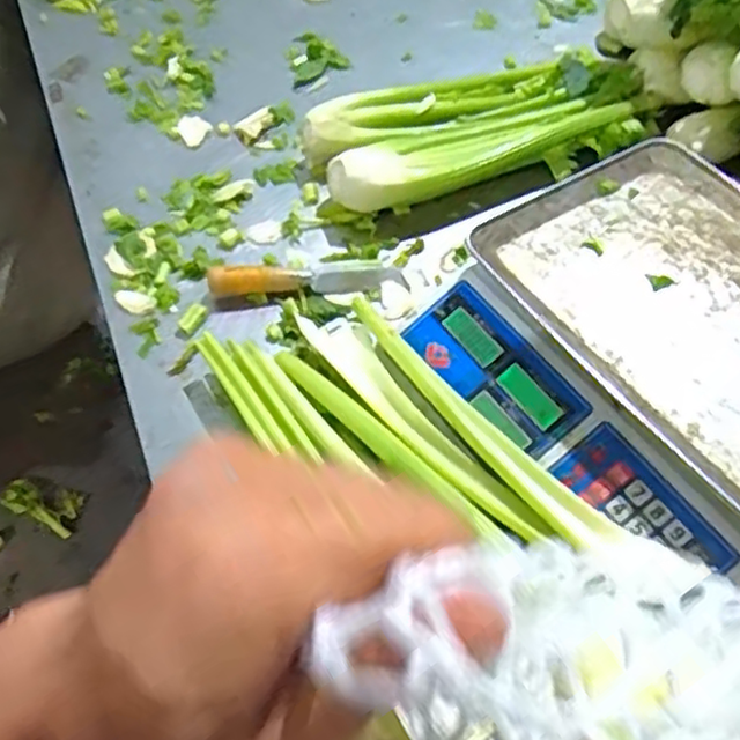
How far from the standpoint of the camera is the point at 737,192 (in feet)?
2.21

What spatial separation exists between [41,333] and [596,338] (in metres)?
1.20

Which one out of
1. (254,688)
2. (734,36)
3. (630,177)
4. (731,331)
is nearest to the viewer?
(254,688)

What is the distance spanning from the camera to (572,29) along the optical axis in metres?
0.99

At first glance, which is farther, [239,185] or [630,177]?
[239,185]

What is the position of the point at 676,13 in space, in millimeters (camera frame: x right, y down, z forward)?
(302, -350, 776)

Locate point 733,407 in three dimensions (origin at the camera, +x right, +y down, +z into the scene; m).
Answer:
(0.252, 0.026, 0.547)

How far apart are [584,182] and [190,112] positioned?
0.47 meters

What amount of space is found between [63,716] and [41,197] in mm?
1278

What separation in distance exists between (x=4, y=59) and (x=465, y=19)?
2.294 feet

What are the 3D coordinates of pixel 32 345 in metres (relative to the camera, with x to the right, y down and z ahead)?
(-0.638, -0.047, 1.496)

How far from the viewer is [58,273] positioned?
1.43 m

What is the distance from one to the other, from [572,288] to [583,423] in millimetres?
112

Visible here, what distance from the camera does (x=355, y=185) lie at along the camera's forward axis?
2.532 ft

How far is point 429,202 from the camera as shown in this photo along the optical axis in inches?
31.71

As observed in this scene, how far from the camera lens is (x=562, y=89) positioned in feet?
2.83

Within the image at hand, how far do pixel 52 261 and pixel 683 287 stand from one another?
114.7cm

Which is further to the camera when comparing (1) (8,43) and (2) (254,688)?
(1) (8,43)

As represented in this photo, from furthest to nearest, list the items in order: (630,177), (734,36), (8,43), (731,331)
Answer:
(8,43)
(734,36)
(630,177)
(731,331)

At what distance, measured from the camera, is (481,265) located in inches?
25.03

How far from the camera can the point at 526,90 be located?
867 millimetres

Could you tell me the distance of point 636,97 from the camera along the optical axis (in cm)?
83.4
